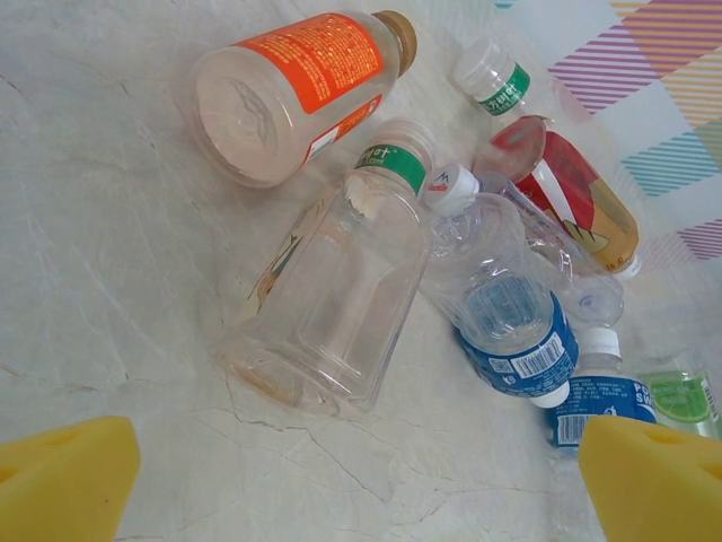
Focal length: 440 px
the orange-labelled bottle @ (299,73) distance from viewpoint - 175 millimeters
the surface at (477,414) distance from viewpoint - 283 millimeters
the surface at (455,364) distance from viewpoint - 282 millimeters
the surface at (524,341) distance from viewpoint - 240 millimeters
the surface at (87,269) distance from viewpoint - 169 millimeters
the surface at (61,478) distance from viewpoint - 71 millimeters
